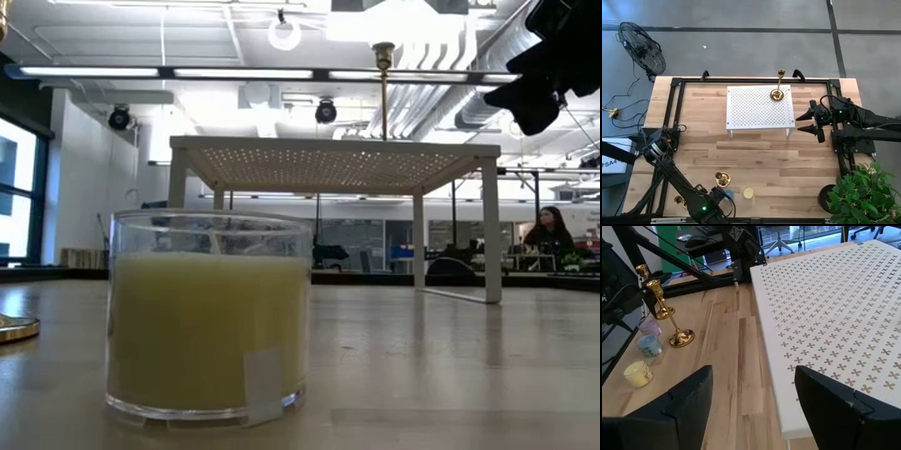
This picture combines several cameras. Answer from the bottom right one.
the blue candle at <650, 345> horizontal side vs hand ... left
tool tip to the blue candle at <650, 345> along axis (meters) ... 0.349
